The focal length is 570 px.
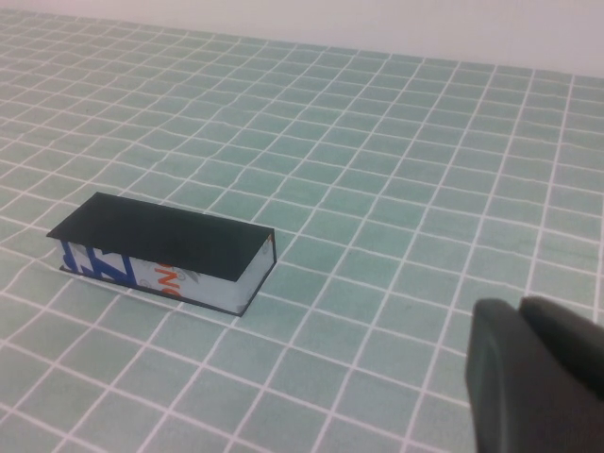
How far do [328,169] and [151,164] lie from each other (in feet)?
0.65

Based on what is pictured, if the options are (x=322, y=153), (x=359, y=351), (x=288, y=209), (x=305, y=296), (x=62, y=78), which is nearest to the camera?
(x=359, y=351)

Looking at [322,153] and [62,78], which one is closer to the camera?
[322,153]

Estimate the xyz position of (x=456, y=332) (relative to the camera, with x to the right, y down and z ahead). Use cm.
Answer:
(11.5, 6.9, 42.4)

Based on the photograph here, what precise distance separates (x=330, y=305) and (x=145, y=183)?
0.27 meters

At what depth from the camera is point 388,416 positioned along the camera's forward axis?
0.37m

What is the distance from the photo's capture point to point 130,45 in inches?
37.40

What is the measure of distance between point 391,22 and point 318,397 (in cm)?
62.7

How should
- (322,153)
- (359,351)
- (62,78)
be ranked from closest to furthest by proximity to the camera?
(359,351)
(322,153)
(62,78)

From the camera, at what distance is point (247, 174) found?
0.62m

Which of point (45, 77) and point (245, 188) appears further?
point (45, 77)

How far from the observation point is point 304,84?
0.80m

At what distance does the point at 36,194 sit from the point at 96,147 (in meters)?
0.10

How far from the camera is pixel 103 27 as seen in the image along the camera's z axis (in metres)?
1.03

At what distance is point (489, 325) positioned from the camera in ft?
0.34

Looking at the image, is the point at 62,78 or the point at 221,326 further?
the point at 62,78

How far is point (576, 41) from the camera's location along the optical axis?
75.1 centimetres

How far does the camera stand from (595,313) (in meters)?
0.43

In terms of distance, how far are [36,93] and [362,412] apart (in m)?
0.68

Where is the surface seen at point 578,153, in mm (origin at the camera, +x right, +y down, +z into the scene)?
(296, -91, 616)

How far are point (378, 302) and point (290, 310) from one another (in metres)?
0.07

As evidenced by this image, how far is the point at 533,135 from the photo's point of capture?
0.65 m

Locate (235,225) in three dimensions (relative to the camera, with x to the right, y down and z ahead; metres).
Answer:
(-0.052, -0.011, 0.463)
